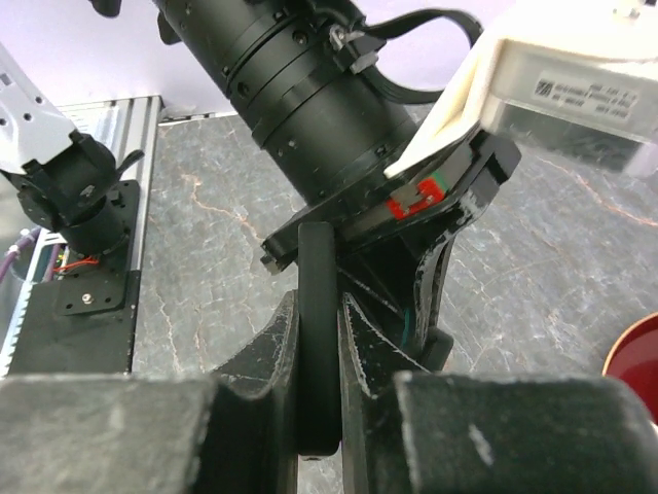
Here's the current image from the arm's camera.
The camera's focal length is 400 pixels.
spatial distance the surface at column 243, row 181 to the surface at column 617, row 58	19.9 in.
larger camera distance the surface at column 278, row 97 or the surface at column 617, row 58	The surface at column 278, row 97.
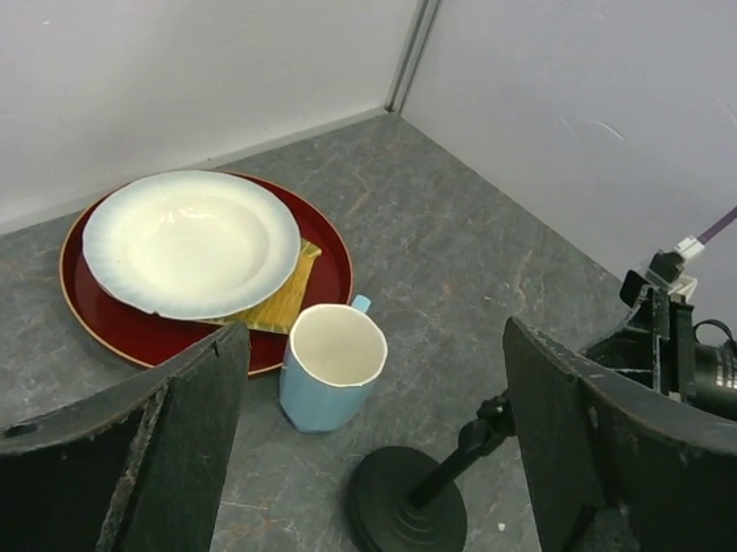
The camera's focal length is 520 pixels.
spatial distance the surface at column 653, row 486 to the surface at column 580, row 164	32.0 in.
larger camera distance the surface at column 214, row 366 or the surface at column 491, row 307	The surface at column 491, row 307.
